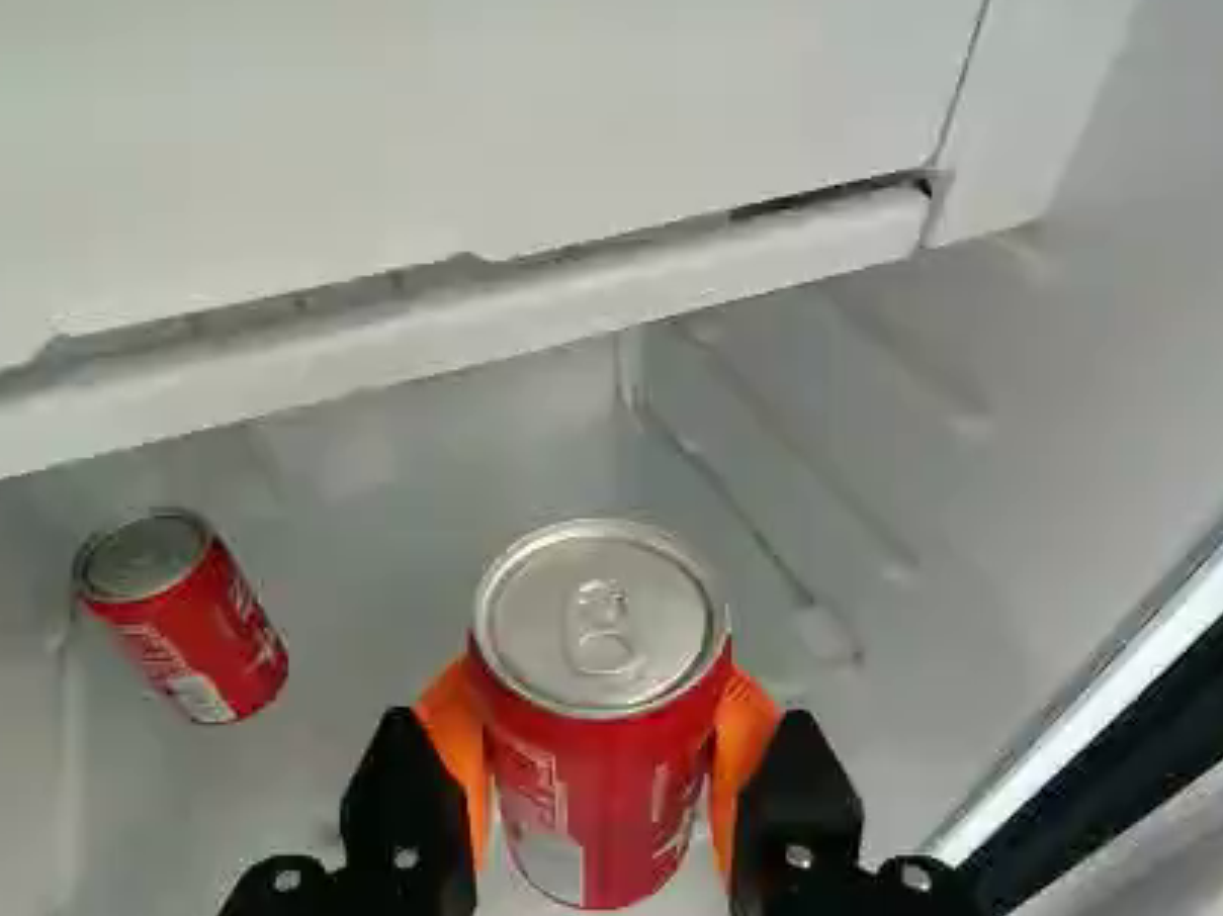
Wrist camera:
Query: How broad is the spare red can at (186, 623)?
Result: 6.1cm.
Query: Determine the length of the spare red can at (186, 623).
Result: 10.5cm.
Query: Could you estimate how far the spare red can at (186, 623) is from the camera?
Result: 30.9cm.
